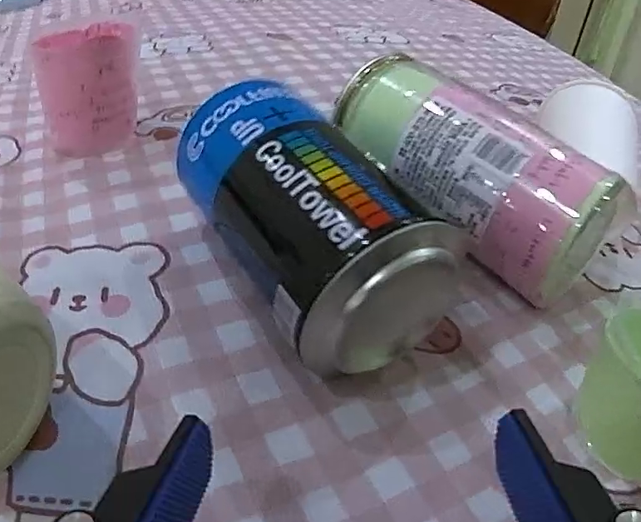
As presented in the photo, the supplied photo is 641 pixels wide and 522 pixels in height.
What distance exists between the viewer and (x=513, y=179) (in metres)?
0.19

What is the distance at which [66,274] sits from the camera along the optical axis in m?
0.20

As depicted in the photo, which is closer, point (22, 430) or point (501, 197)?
point (22, 430)

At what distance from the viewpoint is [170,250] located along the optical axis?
0.22 metres

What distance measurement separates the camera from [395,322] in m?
0.15

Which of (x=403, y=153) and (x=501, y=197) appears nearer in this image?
(x=501, y=197)

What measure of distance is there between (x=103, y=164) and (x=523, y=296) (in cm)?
22.7

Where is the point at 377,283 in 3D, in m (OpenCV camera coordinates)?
(0.016, 0.006, 0.139)

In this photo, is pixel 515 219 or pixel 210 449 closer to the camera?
pixel 210 449

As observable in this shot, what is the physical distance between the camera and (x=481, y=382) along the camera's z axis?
183 millimetres

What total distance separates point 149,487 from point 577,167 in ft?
0.61

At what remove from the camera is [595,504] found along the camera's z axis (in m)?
0.07

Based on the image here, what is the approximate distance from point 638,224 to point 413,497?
249 mm

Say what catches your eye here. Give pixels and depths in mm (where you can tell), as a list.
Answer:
- pink cup [88, 87]: 240 mm
- pink-and-green clear canister [488, 174]
- blue-and-black CoolTower can [313, 224]: 146 mm

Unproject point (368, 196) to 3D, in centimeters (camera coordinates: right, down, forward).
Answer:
(1.4, -1.9, 14.8)

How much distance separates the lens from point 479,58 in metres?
0.49

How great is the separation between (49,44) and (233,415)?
21.7 centimetres

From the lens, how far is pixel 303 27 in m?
0.48
